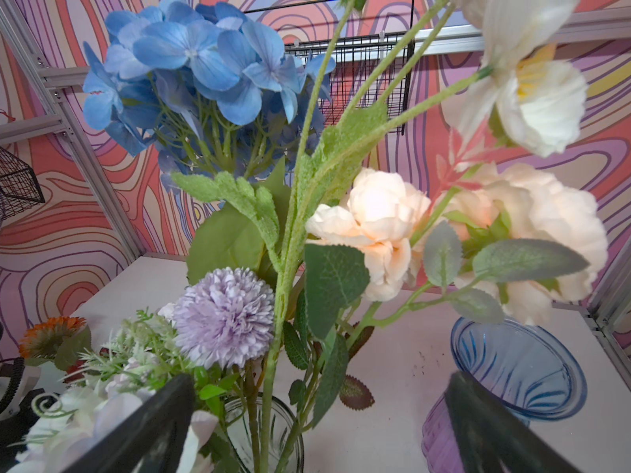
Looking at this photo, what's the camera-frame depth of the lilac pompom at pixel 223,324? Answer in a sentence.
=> The estimated depth of the lilac pompom at pixel 223,324 from the camera is 0.152 meters.
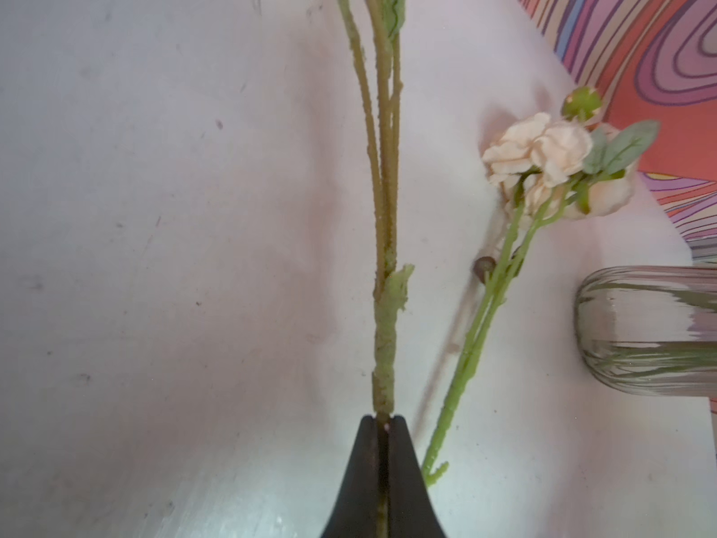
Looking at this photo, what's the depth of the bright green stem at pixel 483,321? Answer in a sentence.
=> The estimated depth of the bright green stem at pixel 483,321 from the camera is 0.177 meters.
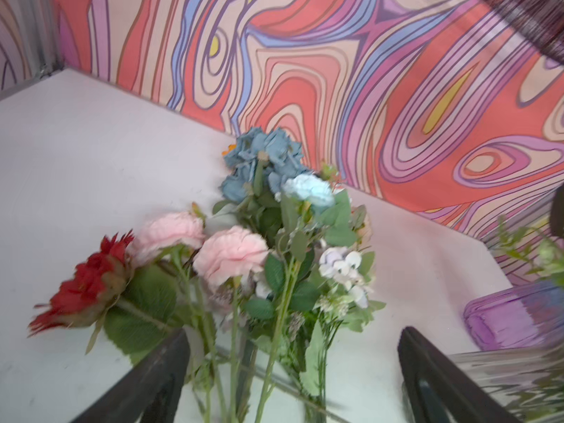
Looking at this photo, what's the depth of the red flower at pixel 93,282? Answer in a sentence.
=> The estimated depth of the red flower at pixel 93,282 from the camera is 0.194 meters.
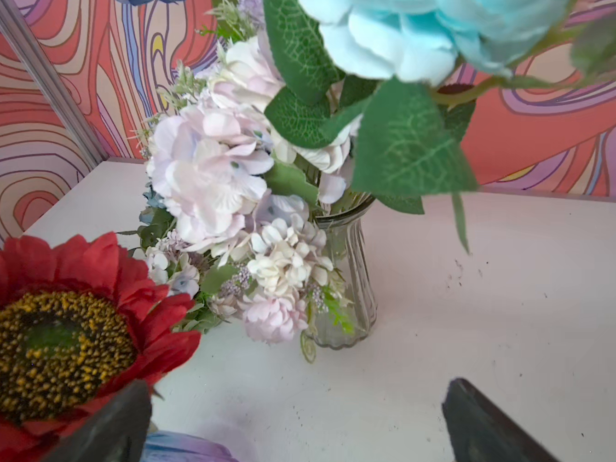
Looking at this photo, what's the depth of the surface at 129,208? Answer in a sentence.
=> The estimated depth of the surface at 129,208 from the camera is 0.619 meters.
